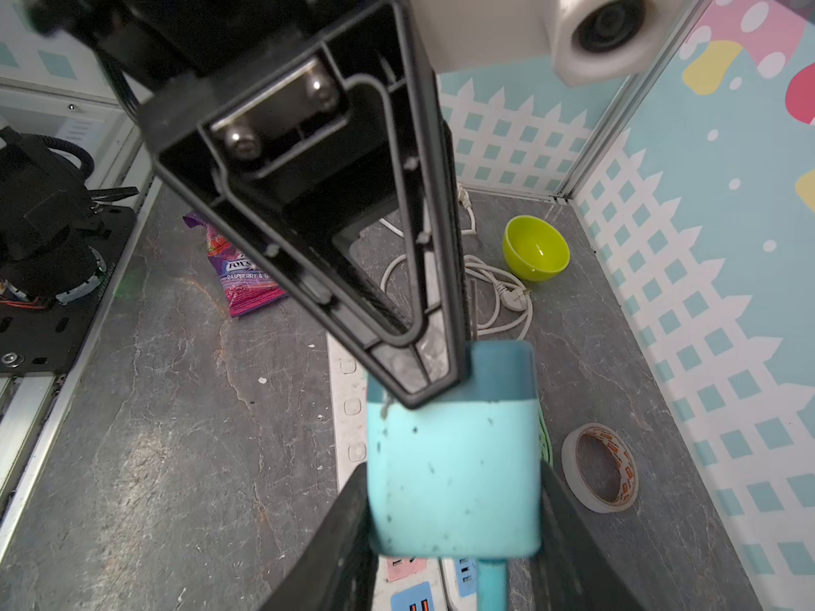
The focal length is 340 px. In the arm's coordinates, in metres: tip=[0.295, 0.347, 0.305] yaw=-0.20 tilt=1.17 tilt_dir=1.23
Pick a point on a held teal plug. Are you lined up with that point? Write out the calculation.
Held teal plug: at (453, 464)
Spot straight below the gripper: (456, 491)
Error right in the picture ≈ -0.007 m
Error up in the picture ≈ 0.002 m
Picture right, in the arm's axes = (cos(yaw), sin(yaw)) = (cos(-0.20), sin(-0.20)) = (0.980, -0.199)
Picture up, in the arm's axes = (-sin(yaw), cos(yaw)) = (0.199, 0.980)
Move = error right · picture right + error up · picture up = -0.007 · (0.980, -0.199) + 0.002 · (0.199, 0.980) = (-0.006, 0.003) m
New position = tip + move = (0.295, 0.347) + (-0.006, 0.003) = (0.289, 0.350) m
Length of the move = √((-0.006)² + 0.003²) = 0.007 m
Lined up (within 0.02 m)? 0.007 < 0.02, so yes
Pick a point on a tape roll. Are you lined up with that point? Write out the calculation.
Tape roll: at (601, 469)
Spot straight below the gripper: (456, 491)
Error right in the picture ≈ 0.288 m
Error up in the picture ≈ 0.095 m
Picture right, in the arm's axes = (cos(yaw), sin(yaw)) = (cos(-0.20), sin(-0.20)) = (0.980, -0.199)
Picture up, in the arm's axes = (-sin(yaw), cos(yaw)) = (0.199, 0.980)
Move = error right · picture right + error up · picture up = 0.288 · (0.980, -0.199) + 0.095 · (0.199, 0.980) = (0.301, 0.036) m
New position = tip + move = (0.295, 0.347) + (0.301, 0.036) = (0.596, 0.383) m
Length of the move = √(0.301² + 0.036²) = 0.303 m
Lined up (within 0.02 m)? 0.303 ≥ 0.02, so no
